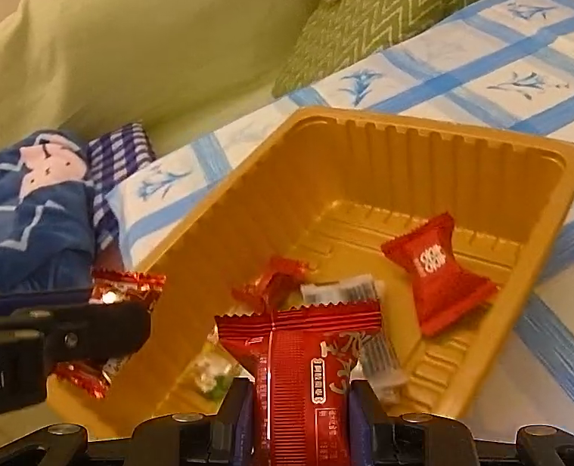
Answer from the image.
**Find the depth of the spot at (484, 423).**
Its depth is about 10.1 inches.

**Along the viewing direction, how far away is the spot at (406, 297)?**
Around 13.1 inches.

**Report the depth value at the spot at (247, 245).**
It's 14.7 inches away.

**At what distance from the camera does the spot at (416, 324) appear?**
About 12.4 inches from the camera.

